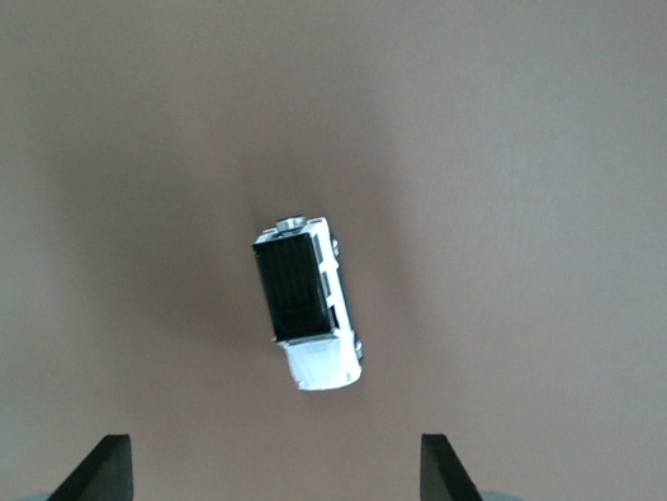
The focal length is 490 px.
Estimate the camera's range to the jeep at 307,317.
12.9 in
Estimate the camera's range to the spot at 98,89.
15.0 in
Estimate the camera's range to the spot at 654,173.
12.6 in
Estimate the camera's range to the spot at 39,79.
15.3 in
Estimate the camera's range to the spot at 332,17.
13.4 in
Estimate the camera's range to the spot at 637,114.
12.5 in
